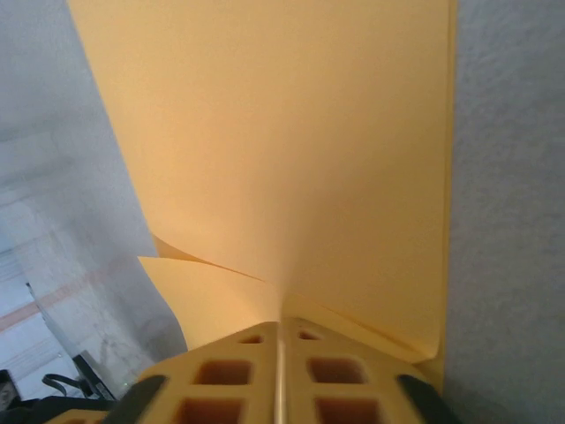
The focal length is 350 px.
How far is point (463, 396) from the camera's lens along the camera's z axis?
0.06m

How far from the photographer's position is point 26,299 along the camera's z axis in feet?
1.97

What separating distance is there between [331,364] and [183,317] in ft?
0.29

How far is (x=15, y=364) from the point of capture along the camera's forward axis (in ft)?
2.02

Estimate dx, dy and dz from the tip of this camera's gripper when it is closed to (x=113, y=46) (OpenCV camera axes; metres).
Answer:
(-0.048, -0.080, 0.004)

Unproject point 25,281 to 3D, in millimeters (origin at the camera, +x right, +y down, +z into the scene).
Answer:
(-440, 123, 594)

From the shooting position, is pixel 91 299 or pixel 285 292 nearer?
pixel 285 292

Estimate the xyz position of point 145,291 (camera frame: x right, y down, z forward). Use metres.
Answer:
(-0.064, 0.039, 0.165)

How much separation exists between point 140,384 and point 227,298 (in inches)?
1.94

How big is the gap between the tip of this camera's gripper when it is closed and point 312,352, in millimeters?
22

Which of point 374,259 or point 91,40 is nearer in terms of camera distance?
point 374,259

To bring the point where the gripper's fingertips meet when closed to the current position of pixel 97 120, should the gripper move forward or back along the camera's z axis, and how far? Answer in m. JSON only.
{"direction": "forward", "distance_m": 0.031}

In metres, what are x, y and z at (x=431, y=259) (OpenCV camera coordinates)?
(0.025, 0.008, 0.057)

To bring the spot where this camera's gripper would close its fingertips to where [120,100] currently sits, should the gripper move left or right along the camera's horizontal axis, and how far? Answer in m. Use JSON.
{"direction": "left", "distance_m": 0.051}

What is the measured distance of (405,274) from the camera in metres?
0.06

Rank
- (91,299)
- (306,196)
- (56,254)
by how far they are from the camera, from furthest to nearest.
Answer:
(56,254), (91,299), (306,196)

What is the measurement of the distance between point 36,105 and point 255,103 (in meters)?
0.15

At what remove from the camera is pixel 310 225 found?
0.07 metres

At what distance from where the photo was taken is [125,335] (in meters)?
0.23

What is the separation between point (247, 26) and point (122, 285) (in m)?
0.17

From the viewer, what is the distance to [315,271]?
0.251ft

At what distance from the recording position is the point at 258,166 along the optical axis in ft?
0.25

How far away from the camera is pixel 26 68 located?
15.5 cm

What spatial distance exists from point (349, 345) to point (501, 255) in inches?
1.51

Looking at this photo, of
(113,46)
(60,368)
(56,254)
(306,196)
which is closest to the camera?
(306,196)

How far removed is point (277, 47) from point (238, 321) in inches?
3.24

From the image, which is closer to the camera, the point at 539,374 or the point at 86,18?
the point at 539,374
